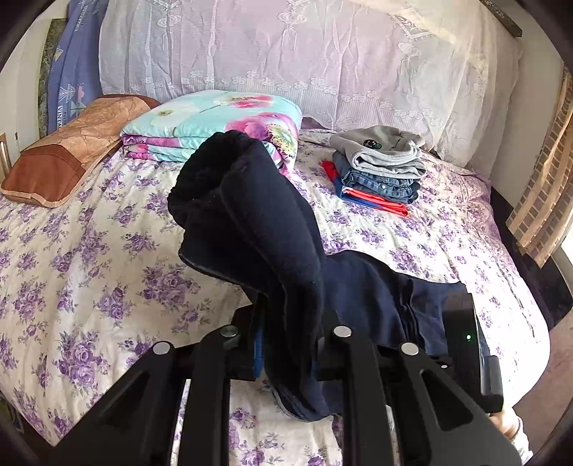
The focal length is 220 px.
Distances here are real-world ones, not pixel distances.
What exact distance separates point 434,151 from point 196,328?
1.053 m

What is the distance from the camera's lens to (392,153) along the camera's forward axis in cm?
45.4

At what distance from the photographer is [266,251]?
0.076 meters

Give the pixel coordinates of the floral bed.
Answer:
(89, 251)

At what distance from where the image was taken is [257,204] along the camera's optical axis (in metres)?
0.071

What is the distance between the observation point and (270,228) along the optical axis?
0.073 m

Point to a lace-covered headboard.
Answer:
[304,53]

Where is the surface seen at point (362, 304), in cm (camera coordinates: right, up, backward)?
(10.8, -9.6, -28.1)

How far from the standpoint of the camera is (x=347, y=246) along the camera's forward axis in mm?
381

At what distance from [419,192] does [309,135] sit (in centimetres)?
44.9

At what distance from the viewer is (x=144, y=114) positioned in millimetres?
428

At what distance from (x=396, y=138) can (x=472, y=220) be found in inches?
22.12

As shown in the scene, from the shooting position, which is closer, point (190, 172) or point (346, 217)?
point (190, 172)

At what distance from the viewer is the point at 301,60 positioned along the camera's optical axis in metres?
0.590

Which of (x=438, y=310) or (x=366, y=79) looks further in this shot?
(x=366, y=79)

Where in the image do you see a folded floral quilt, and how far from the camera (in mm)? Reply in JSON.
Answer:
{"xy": [214, 121], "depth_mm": 420}

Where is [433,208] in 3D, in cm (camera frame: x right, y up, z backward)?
(51.0, 9.1, -62.2)

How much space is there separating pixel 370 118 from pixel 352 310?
73.6 cm

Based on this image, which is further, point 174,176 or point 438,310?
point 174,176

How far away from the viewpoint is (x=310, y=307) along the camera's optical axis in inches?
3.17

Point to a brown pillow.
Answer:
(68,151)
